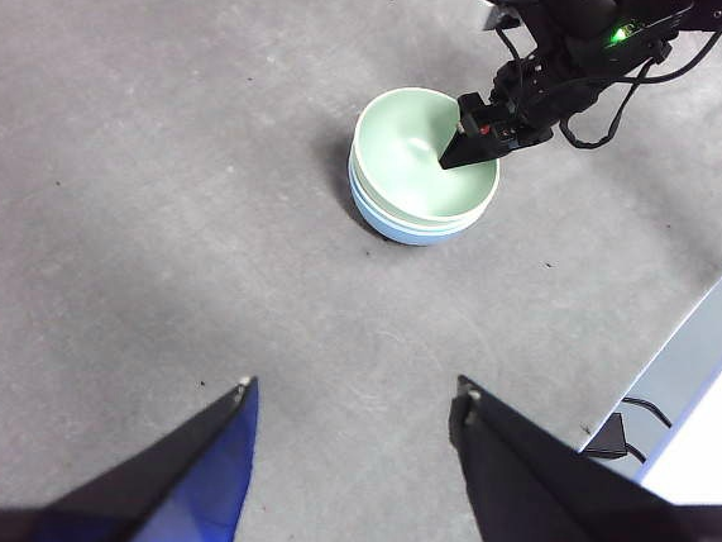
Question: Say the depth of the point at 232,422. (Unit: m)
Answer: 0.107

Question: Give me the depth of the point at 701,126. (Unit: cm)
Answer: 71.6

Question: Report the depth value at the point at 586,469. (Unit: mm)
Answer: 88

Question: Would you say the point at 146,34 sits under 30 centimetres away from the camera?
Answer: No

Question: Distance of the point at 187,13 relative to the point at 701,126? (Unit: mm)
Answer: 634

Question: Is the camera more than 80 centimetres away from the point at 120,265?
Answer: No

